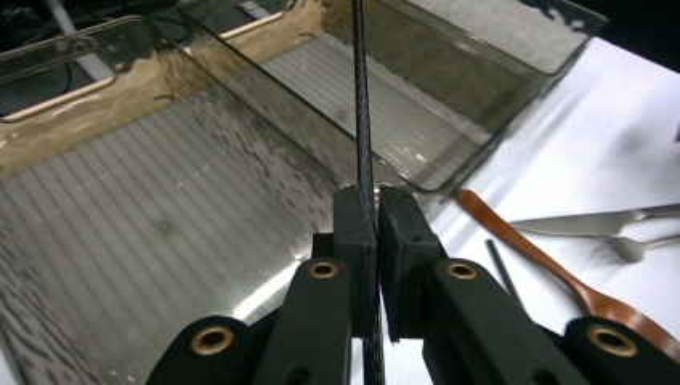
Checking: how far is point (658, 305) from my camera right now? Around 25.5 centimeters.
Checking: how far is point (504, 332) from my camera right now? Around 5.4 centimeters.
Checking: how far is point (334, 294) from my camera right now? Around 6.4 centimeters.
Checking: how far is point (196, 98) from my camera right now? Around 27.5 centimeters.
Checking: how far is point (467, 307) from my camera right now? Around 6.1 centimeters.
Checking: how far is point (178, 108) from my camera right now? Around 31.3 centimeters.
